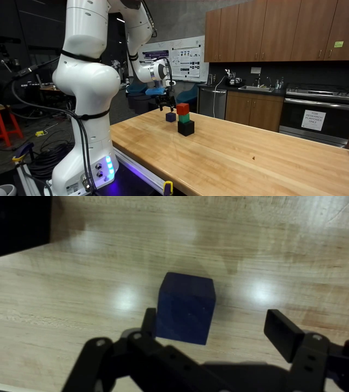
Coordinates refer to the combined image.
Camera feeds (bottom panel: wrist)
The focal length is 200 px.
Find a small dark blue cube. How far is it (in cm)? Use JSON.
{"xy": [186, 316], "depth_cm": 17.5}
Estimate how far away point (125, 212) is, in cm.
19.6
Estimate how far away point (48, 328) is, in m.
0.271
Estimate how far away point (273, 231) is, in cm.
18.6
